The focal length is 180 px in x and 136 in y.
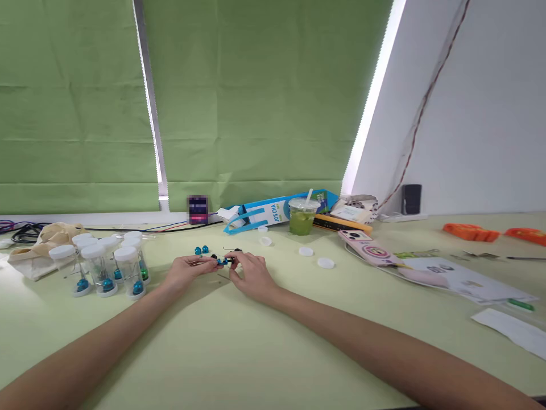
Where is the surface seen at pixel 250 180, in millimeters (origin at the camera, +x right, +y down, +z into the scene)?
(-85, -119, 656)

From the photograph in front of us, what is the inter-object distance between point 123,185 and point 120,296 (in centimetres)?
48.4

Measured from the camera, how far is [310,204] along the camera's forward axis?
61.8 centimetres

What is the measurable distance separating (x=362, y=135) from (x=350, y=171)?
167mm

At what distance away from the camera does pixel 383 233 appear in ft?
2.514

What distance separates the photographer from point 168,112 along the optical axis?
51.6cm

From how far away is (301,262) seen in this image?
0.495m

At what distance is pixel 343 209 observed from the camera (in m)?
0.735

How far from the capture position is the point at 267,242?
0.560 meters

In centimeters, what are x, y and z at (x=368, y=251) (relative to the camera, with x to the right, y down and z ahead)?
(23.7, 16.0, 55.3)

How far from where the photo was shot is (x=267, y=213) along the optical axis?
0.664 meters

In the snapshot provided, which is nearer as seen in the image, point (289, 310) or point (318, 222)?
point (289, 310)

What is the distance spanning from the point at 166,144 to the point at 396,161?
0.871m

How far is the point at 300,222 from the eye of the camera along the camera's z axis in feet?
2.088

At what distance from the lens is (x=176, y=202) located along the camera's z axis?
614 mm

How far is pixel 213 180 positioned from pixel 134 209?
0.337 m

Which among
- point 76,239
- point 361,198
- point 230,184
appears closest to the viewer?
point 76,239

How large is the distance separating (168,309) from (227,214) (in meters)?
0.415

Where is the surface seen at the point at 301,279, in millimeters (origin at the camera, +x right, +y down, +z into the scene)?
(58, 219, 432)

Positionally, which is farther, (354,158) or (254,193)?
(354,158)

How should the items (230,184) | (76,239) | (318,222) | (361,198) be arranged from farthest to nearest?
(361,198) → (318,222) → (230,184) → (76,239)

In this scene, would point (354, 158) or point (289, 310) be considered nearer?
point (289, 310)

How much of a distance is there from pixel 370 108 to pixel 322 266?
2.230ft
